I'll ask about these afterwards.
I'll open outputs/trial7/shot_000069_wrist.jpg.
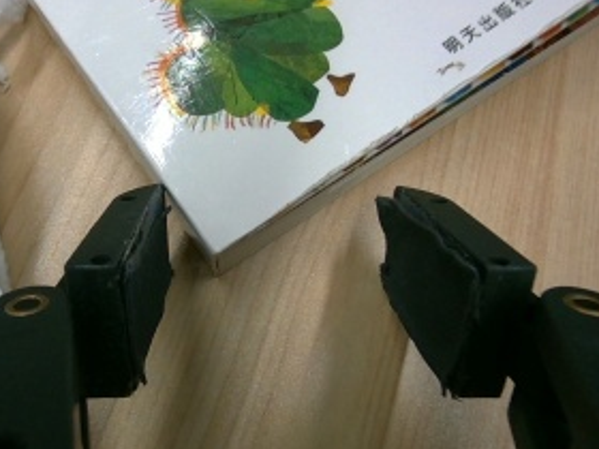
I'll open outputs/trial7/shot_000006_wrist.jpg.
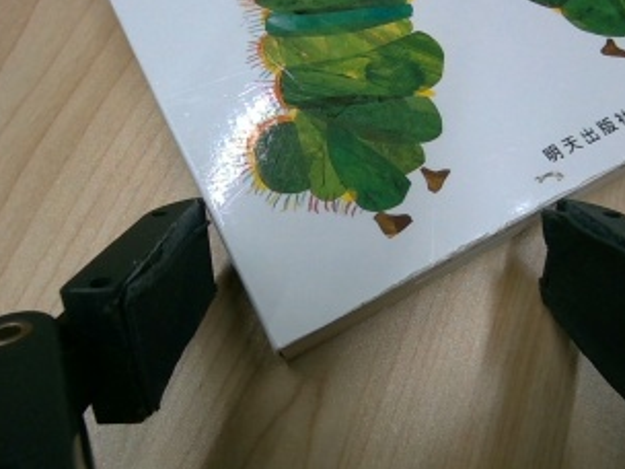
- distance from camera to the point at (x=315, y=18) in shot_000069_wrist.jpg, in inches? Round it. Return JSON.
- {"estimate_in": 4}
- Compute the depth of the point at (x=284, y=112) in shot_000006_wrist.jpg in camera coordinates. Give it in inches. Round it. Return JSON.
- {"estimate_in": 4}
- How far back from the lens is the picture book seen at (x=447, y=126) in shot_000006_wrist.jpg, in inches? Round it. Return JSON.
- {"estimate_in": 4}
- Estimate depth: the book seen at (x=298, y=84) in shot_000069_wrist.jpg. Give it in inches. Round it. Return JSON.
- {"estimate_in": 4}
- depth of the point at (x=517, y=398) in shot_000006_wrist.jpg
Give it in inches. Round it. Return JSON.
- {"estimate_in": 4}
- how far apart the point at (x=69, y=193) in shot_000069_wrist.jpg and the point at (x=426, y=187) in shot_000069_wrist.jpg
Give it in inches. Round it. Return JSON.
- {"estimate_in": 4}
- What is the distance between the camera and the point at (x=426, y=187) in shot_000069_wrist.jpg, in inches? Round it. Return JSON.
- {"estimate_in": 5}
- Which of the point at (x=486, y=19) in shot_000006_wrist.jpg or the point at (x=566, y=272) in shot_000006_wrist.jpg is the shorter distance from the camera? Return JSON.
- {"estimate": "point at (x=566, y=272) in shot_000006_wrist.jpg"}
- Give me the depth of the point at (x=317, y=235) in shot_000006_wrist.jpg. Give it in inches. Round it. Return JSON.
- {"estimate_in": 4}
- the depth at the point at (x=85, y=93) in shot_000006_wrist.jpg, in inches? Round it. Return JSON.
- {"estimate_in": 5}
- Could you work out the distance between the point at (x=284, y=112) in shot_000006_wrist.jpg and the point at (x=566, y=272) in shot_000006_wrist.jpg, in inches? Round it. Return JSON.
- {"estimate_in": 3}
